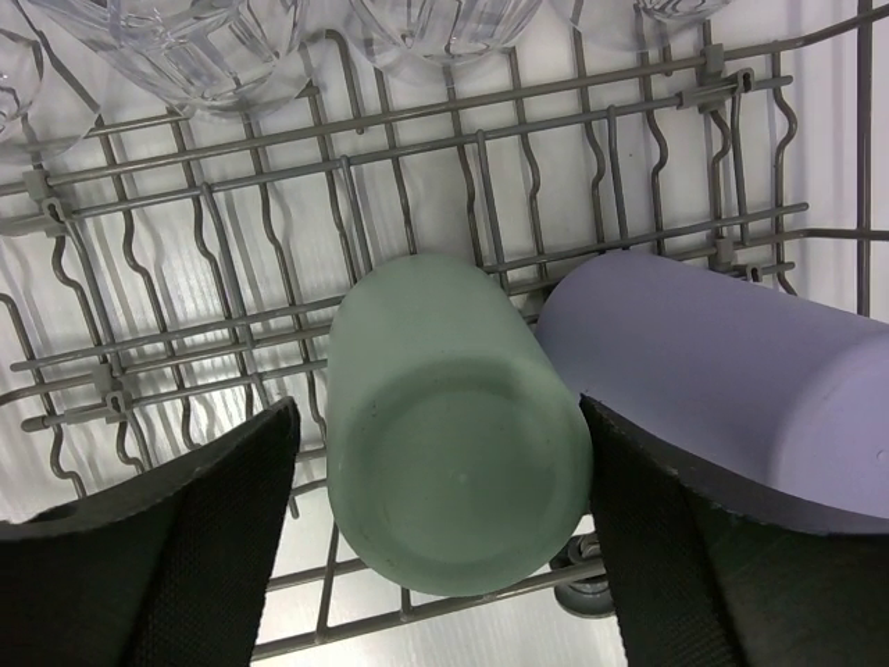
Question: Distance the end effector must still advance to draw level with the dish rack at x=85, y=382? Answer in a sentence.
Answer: The axial distance from the jaws to the dish rack is 6.0 centimeters.

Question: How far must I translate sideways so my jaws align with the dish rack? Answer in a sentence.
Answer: The left/right displacement of the dish rack relative to the tool tip is 15.8 centimeters to the left.

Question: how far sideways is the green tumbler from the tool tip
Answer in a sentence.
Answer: With respect to the gripper tips, the lateral displacement of the green tumbler is 0.6 centimeters to the right.

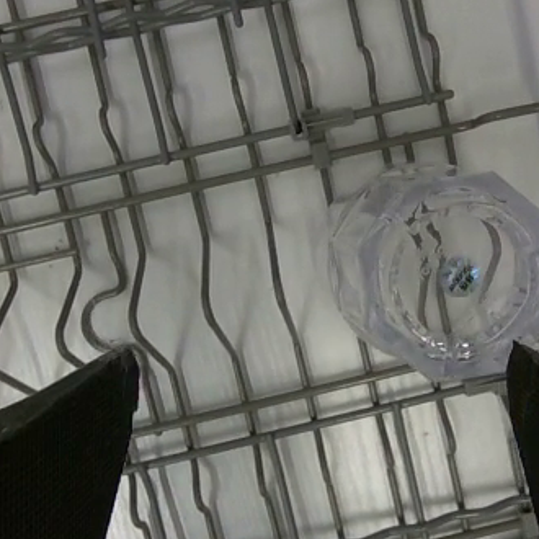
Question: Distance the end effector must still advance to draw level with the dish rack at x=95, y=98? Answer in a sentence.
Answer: The axial distance from the jaws to the dish rack is 15.9 centimeters.

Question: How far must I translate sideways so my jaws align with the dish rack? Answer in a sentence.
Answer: The left/right displacement of the dish rack relative to the tool tip is 9.9 centimeters to the left.

